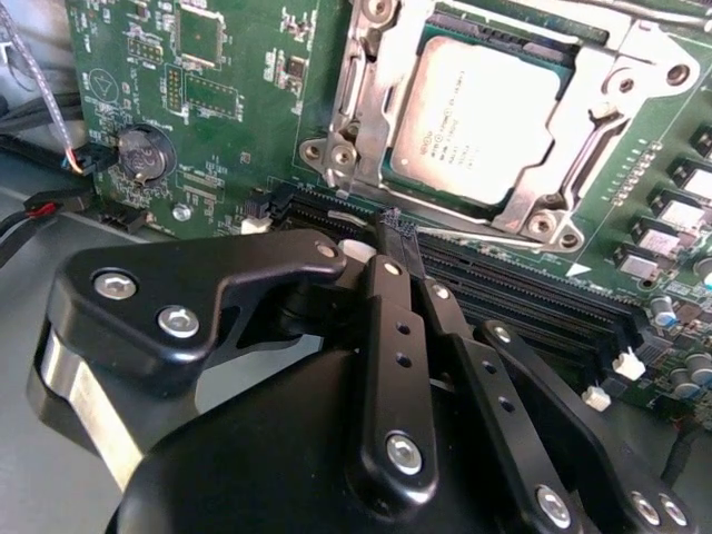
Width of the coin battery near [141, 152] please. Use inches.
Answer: The coin battery near [141, 152]: about 0.9 in.
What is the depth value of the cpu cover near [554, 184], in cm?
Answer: It's 13.5 cm away.
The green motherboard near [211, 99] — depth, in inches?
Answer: 6.2 in, roughly.
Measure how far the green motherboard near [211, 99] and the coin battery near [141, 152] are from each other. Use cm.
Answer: Approximately 3.8 cm.
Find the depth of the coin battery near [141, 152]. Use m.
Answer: I'd say 0.170 m.
